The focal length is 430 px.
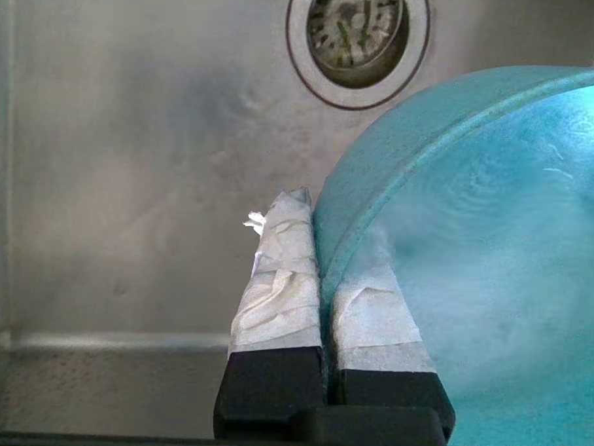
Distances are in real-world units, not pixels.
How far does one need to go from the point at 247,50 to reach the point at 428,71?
15.2 centimetres

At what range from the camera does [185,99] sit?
0.288 meters

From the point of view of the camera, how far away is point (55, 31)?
0.805ft

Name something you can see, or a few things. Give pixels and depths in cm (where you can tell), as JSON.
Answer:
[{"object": "drain", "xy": [358, 36], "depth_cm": 32.4}, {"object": "bowl", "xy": [506, 245]}]

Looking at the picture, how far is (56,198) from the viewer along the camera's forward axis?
27.4 centimetres

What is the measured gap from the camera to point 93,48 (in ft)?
0.842

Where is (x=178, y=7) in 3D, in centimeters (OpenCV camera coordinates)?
(-7.7, -13.9, 26.9)

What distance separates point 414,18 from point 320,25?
7.9 cm

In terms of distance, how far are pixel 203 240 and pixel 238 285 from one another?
0.050 m

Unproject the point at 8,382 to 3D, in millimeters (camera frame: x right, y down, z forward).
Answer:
(-195, 107, 273)

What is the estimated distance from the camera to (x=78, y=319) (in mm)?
305

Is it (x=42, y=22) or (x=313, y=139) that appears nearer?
(x=42, y=22)

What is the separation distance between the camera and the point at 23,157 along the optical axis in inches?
10.20

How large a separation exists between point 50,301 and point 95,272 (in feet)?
0.123

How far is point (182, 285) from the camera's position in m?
0.328

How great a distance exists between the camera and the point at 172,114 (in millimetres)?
288

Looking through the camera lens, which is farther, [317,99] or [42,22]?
[317,99]
